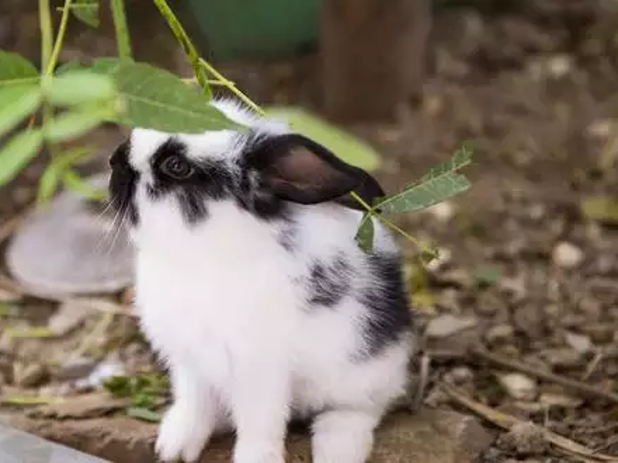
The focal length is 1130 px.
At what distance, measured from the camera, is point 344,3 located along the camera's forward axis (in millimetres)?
3678

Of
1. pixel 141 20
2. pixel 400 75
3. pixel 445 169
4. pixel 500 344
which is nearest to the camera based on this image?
pixel 445 169

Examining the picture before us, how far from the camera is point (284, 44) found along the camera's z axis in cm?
408

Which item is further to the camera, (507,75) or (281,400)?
(507,75)

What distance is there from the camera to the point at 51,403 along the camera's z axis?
8.12 feet

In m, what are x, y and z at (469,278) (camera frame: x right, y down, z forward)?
(0.43, 0.12, 2.98)

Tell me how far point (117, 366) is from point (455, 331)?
2.63ft

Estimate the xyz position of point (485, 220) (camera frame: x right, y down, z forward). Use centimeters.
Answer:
(52, -3, 330)

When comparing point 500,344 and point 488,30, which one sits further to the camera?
point 488,30

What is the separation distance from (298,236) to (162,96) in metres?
0.53

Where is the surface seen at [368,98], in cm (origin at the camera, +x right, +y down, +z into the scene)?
(20, -45, 385)

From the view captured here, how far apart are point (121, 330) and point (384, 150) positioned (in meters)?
1.20

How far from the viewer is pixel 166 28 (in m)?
2.89

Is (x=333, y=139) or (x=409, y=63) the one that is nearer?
(x=333, y=139)

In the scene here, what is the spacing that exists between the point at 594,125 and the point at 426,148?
23.6 inches

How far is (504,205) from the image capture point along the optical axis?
3372 millimetres

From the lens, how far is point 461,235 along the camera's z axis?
10.6 ft

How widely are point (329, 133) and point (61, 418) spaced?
0.84m

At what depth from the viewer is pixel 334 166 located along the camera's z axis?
1.87 meters

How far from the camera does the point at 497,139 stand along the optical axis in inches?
147

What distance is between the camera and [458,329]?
2.69m

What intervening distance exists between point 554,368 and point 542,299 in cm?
36

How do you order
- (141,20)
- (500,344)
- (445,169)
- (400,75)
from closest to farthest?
(445,169) → (500,344) → (141,20) → (400,75)
